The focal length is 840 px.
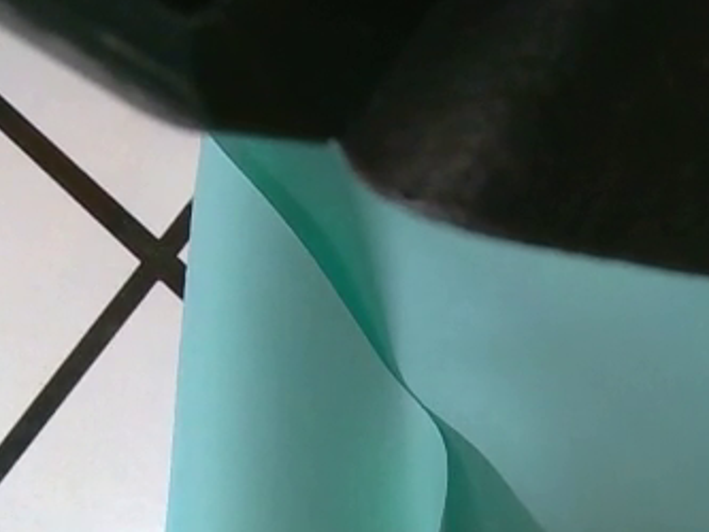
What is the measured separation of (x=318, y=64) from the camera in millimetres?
31

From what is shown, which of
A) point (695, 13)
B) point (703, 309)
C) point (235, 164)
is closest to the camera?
point (695, 13)

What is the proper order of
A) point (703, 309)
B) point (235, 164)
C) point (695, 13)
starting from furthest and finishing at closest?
point (235, 164) → point (703, 309) → point (695, 13)

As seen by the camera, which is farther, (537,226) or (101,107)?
(101,107)

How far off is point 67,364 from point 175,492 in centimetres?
2.5

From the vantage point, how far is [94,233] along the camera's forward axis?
0.12 metres

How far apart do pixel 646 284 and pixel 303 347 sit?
0.04m

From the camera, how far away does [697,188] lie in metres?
0.03

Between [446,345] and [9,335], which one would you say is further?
[9,335]

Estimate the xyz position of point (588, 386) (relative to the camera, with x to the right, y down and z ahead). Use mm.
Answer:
(27, 14, 95)

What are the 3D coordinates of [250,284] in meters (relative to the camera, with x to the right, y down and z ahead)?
(-0.014, 0.003, 0.112)

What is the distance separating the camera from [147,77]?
1.21 inches

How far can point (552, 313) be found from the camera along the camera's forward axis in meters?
0.10

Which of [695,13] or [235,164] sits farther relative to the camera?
[235,164]

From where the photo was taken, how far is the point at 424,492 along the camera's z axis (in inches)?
3.92

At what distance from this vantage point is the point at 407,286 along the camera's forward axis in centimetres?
10.5

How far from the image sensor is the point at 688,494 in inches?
3.48

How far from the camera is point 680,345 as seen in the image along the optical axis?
9.2 cm

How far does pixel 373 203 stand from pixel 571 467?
4.1 centimetres

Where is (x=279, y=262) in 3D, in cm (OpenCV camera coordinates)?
(-1.0, 0.0, 11.2)

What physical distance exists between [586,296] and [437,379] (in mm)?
20
